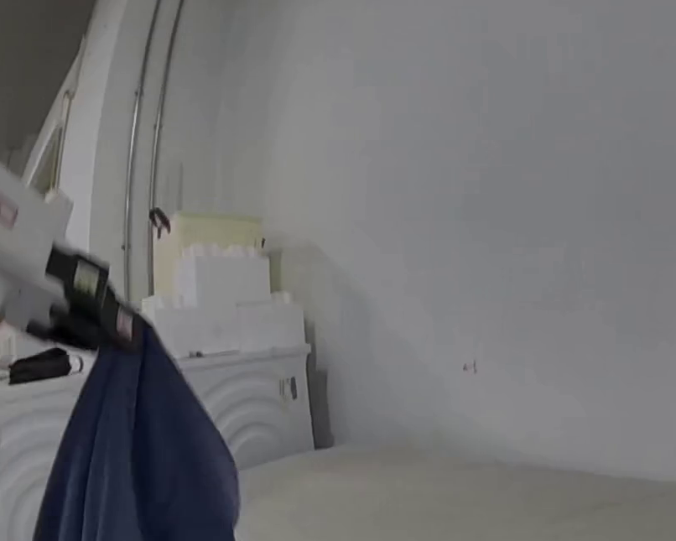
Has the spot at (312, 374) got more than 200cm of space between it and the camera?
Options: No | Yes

No

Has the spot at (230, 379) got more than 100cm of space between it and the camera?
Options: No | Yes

Yes

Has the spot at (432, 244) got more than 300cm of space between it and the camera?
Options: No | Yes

No

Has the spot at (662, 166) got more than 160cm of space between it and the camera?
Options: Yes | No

No

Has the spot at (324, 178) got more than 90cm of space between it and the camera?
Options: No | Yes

Yes

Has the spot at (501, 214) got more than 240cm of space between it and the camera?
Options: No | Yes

No

